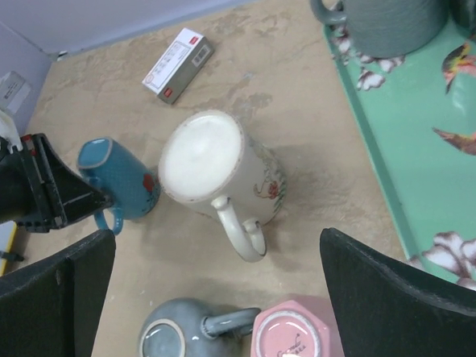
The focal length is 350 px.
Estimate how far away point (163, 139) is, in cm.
53.9
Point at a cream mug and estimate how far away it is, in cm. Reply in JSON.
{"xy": [220, 172], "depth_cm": 32.2}
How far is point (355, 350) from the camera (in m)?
0.112
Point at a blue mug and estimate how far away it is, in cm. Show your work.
Position in the image: (110, 168)
Edge pixels: (97, 139), (141, 216)
Size in the image = √((141 - 97)² + (216 - 139)²) = 89 px
Physical size ≈ 11.7 cm
Distance from the camera = focal length · physical size / size in the image = 350 · 11.7 / 89 = 46.0 cm
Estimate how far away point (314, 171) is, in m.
0.395
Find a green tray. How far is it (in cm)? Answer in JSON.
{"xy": [466, 177], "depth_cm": 31.3}
